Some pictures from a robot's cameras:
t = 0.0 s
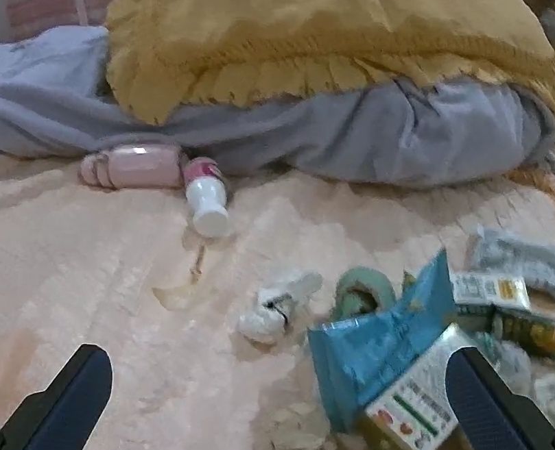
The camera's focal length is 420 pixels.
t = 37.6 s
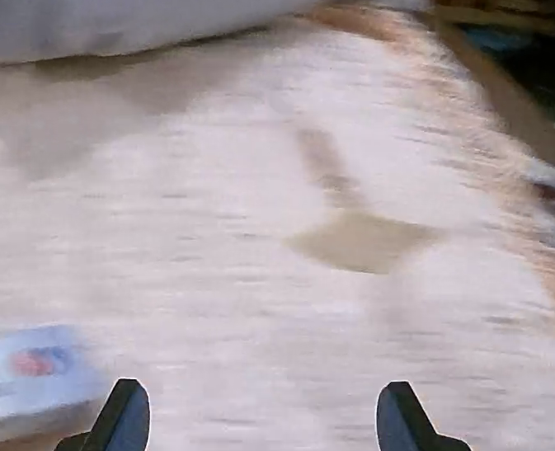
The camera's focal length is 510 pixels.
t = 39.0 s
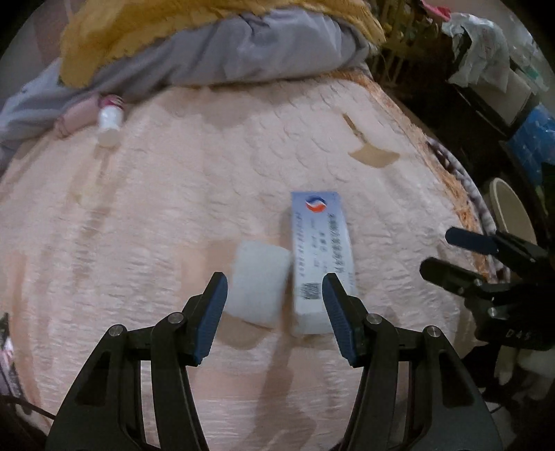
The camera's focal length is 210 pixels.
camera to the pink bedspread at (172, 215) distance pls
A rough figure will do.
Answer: 0.20 m
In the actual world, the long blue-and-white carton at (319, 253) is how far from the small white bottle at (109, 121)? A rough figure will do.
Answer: 0.35 m
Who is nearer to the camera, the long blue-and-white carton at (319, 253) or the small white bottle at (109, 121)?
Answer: the long blue-and-white carton
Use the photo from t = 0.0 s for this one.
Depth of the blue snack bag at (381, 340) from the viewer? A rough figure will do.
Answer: 0.26 m
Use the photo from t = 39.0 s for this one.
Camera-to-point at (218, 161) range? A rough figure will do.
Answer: 0.24 m
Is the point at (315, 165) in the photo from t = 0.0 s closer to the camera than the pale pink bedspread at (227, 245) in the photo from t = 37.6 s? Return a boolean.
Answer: false
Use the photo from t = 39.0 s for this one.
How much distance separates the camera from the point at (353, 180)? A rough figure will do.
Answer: 0.22 m
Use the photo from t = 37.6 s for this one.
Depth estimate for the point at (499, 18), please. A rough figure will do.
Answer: 1.05 m
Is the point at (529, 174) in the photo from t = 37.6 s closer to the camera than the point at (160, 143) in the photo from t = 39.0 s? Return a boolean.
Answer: false
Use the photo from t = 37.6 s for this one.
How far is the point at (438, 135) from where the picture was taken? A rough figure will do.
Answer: 0.31 m
